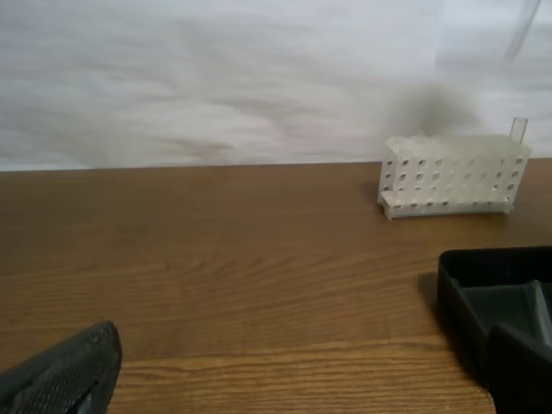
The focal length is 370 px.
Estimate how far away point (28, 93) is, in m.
0.552
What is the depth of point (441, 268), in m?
0.344
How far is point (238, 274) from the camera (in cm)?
39.2
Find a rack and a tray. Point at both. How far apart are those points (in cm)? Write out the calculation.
Rack: at (452, 178), depth: about 47.8 cm
Tray: at (547, 311), depth: about 35.0 cm
Offset in the image plane: about 14.0 cm
Depth offset = 47.8 - 35.0 = 12.8 cm
Total distance = sqrt(offset in the image plane^2 + depth offset^2) = sqrt(14.0^2 + 12.8^2) = 19.0 cm
